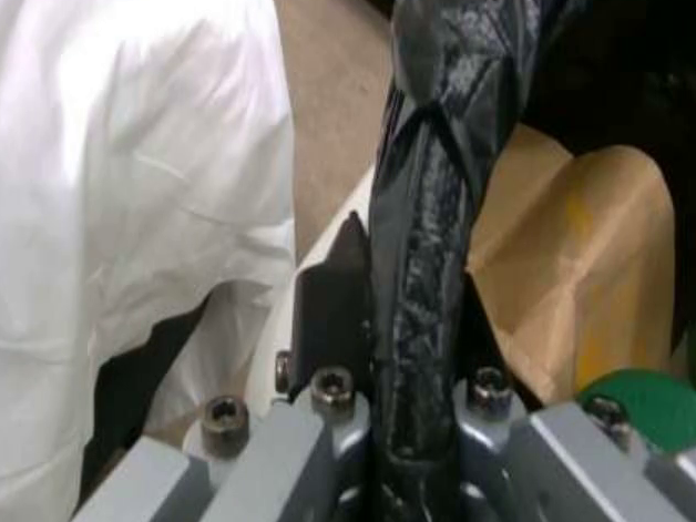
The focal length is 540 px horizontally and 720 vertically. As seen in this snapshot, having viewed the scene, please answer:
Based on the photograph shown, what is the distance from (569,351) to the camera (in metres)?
0.154

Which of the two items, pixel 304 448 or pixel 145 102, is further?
pixel 145 102

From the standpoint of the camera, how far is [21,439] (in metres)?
0.224

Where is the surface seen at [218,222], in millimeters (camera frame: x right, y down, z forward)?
(-92, -21, 381)

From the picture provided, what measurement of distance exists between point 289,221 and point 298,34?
114.2 centimetres

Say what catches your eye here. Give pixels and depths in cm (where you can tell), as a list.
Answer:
- black bag (426, 226)
- paper bag (571, 269): 15.9 cm

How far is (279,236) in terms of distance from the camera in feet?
1.483

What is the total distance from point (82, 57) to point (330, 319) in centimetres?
18.0

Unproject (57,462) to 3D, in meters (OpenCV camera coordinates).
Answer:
(-0.136, 0.070, 0.244)

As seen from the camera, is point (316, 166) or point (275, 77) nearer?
point (275, 77)

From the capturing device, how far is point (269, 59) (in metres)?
0.368

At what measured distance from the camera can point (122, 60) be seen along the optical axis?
9.84 inches

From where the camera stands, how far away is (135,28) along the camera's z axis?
258 mm

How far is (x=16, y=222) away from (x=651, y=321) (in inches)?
8.95

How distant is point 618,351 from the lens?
169 mm

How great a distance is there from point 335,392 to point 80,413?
217mm

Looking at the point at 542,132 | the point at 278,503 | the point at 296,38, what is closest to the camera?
the point at 278,503

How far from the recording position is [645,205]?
0.547 ft
